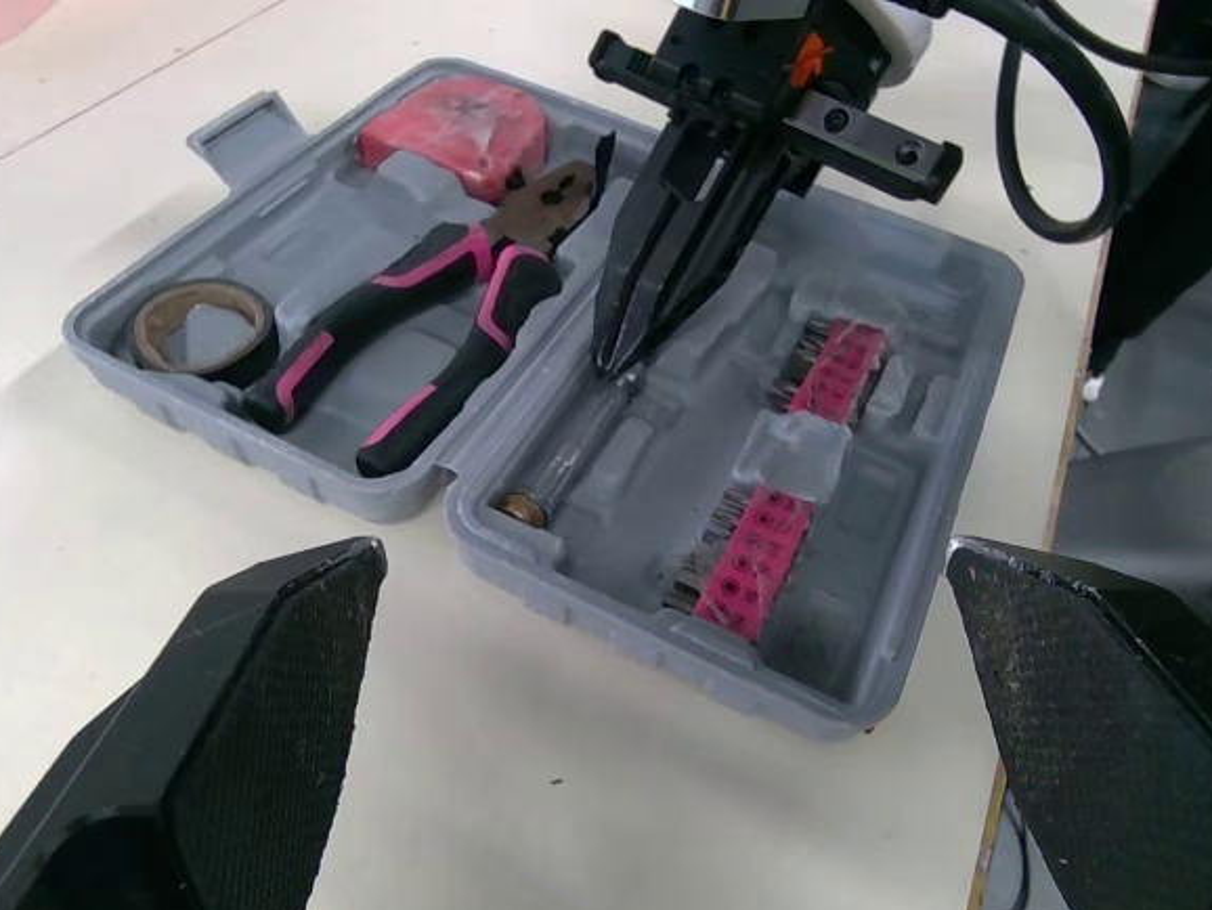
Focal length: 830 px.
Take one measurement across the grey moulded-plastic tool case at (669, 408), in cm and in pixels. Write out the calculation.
True size ≈ 24.8 cm
Edge pixels: (179, 234), (955, 511)
Size in pixels = √((955 − 179)² + (511 − 234)²) = 824 px
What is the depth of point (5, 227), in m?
0.278
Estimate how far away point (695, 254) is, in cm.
23.1
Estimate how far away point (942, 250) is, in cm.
29.3
